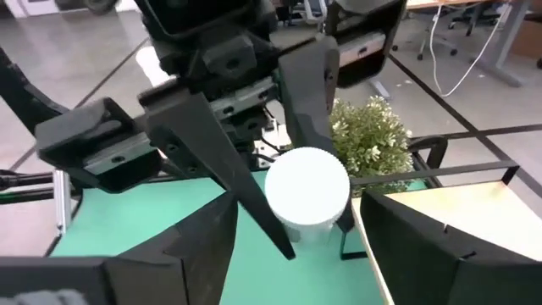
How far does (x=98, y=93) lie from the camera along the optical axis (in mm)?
3008

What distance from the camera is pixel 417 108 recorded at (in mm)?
2247

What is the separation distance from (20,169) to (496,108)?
3.77 m

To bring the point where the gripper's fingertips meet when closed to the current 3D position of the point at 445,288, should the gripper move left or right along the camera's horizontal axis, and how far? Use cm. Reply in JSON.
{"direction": "right", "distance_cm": 2.9}

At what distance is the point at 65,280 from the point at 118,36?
5.61 meters

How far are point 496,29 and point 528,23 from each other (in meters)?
0.26

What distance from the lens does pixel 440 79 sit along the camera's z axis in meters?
2.59

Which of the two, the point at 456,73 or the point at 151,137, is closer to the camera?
the point at 151,137

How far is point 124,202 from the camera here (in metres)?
0.57

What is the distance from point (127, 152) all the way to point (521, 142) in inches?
96.24

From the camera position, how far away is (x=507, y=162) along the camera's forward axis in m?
0.33

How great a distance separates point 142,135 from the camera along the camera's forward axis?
0.449 ft

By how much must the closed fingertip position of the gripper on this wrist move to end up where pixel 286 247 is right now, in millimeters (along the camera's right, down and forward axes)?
(-4, 24, 13)

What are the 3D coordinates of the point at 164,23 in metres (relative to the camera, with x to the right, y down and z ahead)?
(-0.044, -0.053, 0.110)

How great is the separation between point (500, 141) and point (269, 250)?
2.13m

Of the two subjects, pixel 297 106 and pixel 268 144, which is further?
pixel 268 144

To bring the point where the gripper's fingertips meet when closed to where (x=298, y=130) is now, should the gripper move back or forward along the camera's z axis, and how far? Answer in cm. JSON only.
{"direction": "forward", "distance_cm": 2.2}

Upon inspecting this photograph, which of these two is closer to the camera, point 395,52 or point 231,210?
point 231,210

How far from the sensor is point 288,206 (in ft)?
0.30

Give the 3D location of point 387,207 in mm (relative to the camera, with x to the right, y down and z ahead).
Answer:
(37, 17, 87)

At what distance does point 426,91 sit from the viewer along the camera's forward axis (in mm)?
2446

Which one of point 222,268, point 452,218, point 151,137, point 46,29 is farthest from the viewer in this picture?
point 46,29

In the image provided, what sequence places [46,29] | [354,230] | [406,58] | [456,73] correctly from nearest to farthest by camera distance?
[354,230]
[456,73]
[406,58]
[46,29]

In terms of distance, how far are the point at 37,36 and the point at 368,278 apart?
22.419ft

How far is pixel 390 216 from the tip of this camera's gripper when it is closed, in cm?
3.7

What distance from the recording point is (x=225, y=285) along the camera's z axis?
422mm

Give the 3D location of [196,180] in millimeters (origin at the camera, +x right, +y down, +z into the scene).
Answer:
(-165, 59, 601)
